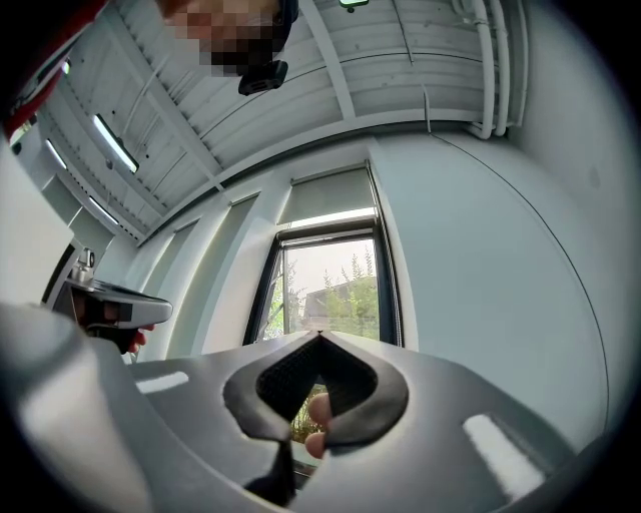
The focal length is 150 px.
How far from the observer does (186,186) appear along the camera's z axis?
177.9 centimetres

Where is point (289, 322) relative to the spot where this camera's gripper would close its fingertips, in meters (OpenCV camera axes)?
(-0.209, 0.418, 0.927)

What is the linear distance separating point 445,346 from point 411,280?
196 mm

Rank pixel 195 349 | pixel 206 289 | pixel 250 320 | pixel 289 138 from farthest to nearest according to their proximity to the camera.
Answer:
pixel 289 138
pixel 206 289
pixel 250 320
pixel 195 349

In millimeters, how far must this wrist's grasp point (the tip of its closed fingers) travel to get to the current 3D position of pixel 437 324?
380

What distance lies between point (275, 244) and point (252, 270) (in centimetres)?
28.7

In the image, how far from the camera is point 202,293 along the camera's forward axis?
39.41 inches

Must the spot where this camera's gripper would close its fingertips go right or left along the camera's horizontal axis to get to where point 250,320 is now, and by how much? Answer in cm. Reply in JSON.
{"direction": "left", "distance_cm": 38.1}

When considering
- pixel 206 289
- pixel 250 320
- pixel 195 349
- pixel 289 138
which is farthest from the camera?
pixel 289 138

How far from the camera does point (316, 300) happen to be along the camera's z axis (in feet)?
3.32

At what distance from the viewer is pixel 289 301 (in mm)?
1076

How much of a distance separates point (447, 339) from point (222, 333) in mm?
836

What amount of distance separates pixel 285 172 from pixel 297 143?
0.29m

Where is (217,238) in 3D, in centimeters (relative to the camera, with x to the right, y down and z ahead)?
(-103.3, -18.1, 136.4)

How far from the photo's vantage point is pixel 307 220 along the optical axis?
1.07 metres

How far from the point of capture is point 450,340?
274 mm

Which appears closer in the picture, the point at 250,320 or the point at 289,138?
the point at 250,320

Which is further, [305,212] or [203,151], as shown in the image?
[203,151]

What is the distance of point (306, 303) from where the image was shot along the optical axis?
1030 millimetres

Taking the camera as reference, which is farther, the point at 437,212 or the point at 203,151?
the point at 203,151

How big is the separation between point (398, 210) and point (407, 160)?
50.2 centimetres

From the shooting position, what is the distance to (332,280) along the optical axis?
39.78 inches

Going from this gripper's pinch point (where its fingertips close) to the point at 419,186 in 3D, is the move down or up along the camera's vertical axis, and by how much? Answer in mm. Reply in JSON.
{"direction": "up", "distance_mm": 379}

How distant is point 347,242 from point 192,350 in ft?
3.46

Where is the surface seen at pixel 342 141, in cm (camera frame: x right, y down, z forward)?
(20.5, -107.4, 121.3)

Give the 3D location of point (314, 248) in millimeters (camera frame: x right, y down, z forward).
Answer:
(-37, -57, 1109)

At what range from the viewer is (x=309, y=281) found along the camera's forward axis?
106.1 cm
